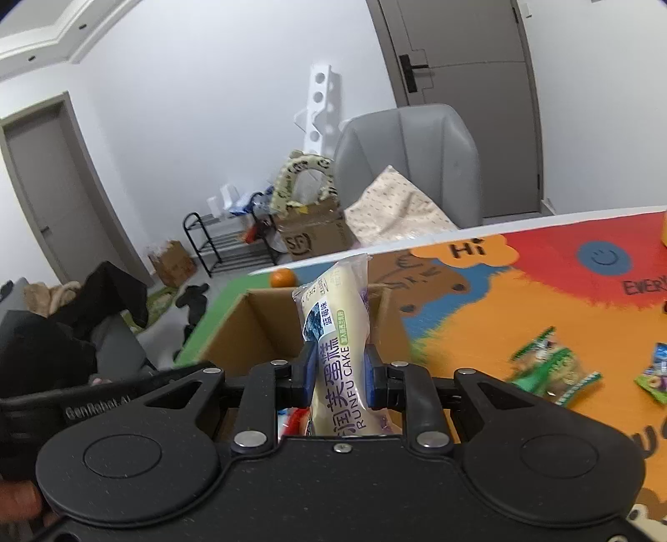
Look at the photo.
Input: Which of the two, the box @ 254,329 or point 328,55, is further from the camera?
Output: point 328,55
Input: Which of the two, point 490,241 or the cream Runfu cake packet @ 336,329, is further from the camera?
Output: point 490,241
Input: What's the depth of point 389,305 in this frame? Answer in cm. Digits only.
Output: 25.0
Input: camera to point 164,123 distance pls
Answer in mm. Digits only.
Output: 1807
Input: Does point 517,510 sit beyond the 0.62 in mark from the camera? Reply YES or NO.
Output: YES
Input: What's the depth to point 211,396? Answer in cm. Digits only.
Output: 7.6
